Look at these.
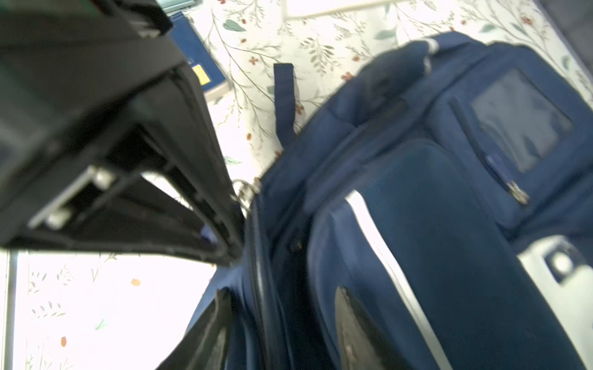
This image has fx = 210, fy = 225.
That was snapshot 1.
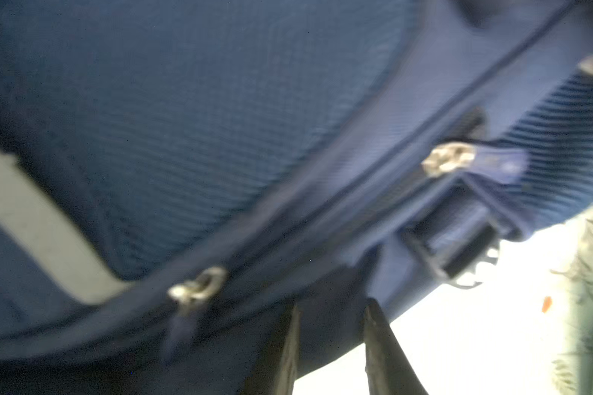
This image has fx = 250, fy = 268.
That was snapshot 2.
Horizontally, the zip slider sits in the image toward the right.
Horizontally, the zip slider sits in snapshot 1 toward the right.
